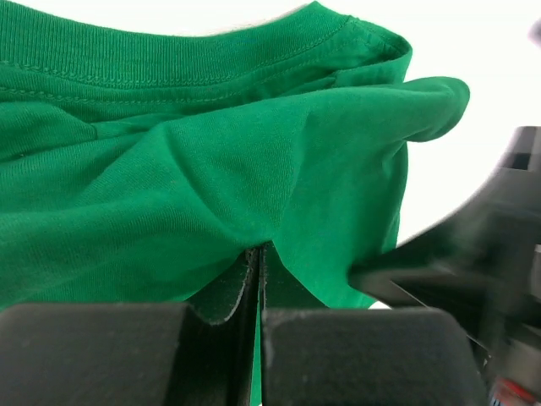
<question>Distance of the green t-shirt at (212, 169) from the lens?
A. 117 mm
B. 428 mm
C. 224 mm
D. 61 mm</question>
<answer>A.</answer>
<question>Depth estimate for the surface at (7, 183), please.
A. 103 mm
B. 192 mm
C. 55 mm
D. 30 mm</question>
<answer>A.</answer>
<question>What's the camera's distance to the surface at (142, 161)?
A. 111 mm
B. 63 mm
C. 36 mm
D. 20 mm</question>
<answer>A.</answer>
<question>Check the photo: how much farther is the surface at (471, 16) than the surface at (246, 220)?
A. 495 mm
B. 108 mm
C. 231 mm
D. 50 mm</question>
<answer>B.</answer>
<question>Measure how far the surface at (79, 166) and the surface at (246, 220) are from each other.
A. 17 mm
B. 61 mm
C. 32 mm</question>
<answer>B.</answer>
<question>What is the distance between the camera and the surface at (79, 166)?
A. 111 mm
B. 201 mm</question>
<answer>A.</answer>
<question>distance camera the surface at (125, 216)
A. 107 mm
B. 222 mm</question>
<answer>A.</answer>
